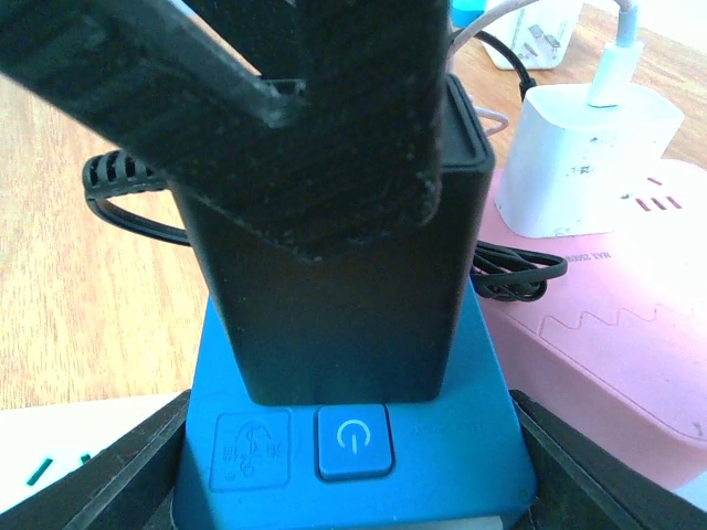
**In this gripper-camera shot, is the power button at (354, 440) positioned within 0.01m of the fingertips, measured point to point?**
no

**Is the black plug at (344, 287) located at a straight-line distance greater than 0.11m from the gripper's fingertips?**
no

